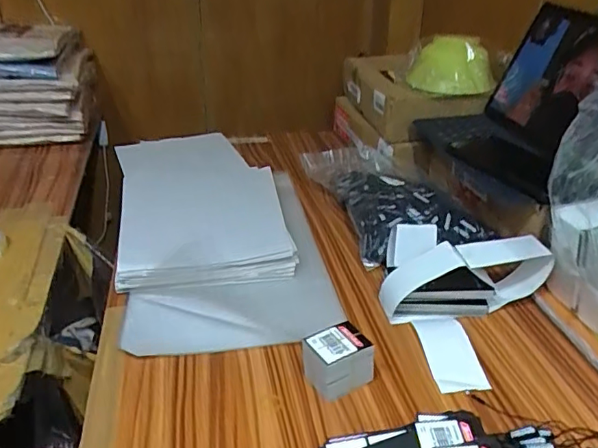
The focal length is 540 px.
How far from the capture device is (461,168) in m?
0.736

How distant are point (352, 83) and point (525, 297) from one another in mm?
549

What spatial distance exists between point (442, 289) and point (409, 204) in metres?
0.141

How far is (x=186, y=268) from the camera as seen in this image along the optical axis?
0.616 m

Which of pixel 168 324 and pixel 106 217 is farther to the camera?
pixel 106 217

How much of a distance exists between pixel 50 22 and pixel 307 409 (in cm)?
101.7

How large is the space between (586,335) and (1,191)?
3.026 feet

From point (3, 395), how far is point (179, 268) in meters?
0.215

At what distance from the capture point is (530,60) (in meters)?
0.785

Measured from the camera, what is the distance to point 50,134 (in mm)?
1006

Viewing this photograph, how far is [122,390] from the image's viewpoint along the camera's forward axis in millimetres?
494

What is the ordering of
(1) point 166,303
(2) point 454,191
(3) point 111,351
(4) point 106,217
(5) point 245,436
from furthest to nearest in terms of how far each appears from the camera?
(4) point 106,217 → (2) point 454,191 → (1) point 166,303 → (3) point 111,351 → (5) point 245,436

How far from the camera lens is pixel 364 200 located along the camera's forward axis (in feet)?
2.380

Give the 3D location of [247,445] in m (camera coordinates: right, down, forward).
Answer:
(-0.043, 0.186, 0.449)

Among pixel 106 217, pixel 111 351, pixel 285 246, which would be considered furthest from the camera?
pixel 106 217

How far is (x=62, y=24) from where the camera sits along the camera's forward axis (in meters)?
1.097

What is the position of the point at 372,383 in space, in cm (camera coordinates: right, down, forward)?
(6.8, 14.8, 49.9)

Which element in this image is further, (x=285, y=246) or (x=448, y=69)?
(x=448, y=69)

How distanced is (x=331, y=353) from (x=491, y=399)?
15.5 centimetres

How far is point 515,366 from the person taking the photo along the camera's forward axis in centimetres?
53.0

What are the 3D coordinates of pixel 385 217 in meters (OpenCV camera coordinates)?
(0.109, -0.008, 0.679)

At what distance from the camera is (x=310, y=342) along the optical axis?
1.553 ft

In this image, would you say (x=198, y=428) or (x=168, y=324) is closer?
(x=198, y=428)
